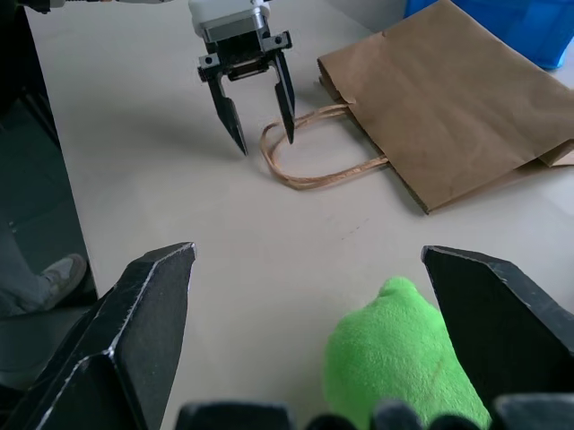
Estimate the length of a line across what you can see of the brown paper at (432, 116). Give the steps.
Actual size ≈ 14.7 cm
Opposite edges: (376, 144), (536, 67)
Size in pixels = √((536 - 376)² + (144 - 67)²) = 178 px
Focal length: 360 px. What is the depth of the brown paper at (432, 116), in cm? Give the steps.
Depth = focal length × actual size / size in pixels = 360 × 14.7 / 178 = 29.7 cm
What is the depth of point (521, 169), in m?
0.292
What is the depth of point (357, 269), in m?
0.246
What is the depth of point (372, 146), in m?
0.320
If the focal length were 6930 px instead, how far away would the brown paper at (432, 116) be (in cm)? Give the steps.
Depth = focal length × actual size / size in pixels = 6930 × 14.7 / 178 = 572.3 cm
